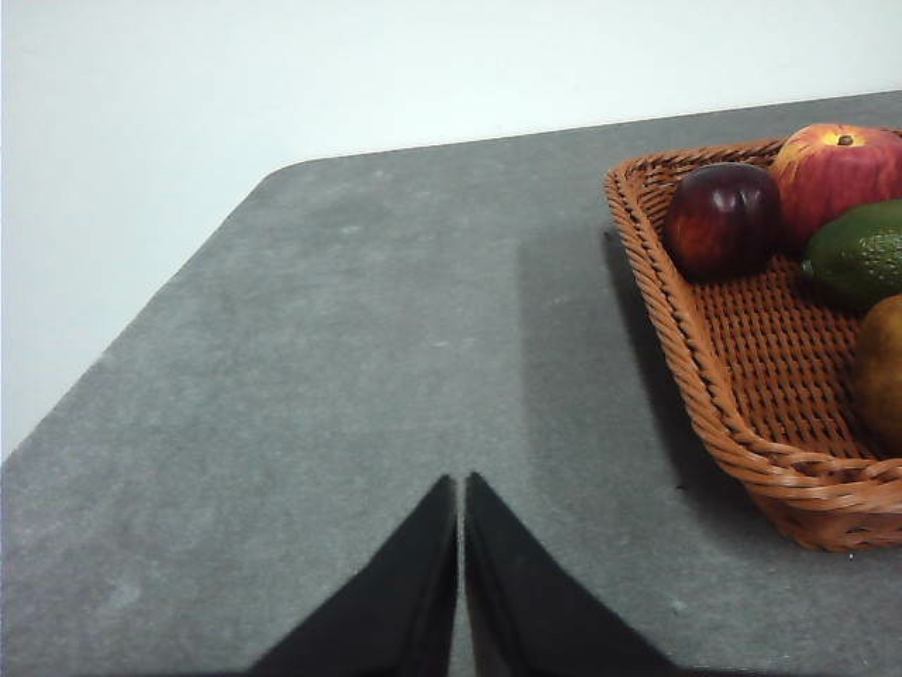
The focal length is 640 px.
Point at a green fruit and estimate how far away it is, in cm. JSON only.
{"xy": [863, 254], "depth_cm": 30.4}
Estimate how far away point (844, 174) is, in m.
0.334
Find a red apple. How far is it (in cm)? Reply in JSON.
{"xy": [842, 175], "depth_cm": 33.5}
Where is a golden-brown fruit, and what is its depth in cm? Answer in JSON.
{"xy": [881, 373], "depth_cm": 23.3}
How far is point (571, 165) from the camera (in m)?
0.605
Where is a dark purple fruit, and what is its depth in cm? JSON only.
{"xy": [722, 217], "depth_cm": 34.0}
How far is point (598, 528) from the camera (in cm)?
25.3
